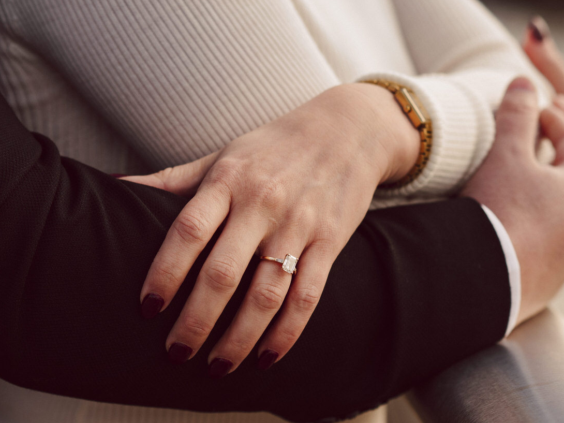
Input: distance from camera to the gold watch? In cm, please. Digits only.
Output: 47.6
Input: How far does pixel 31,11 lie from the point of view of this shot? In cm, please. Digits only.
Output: 44.2
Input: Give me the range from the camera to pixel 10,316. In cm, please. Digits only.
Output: 37.8
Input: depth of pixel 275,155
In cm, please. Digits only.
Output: 41.9
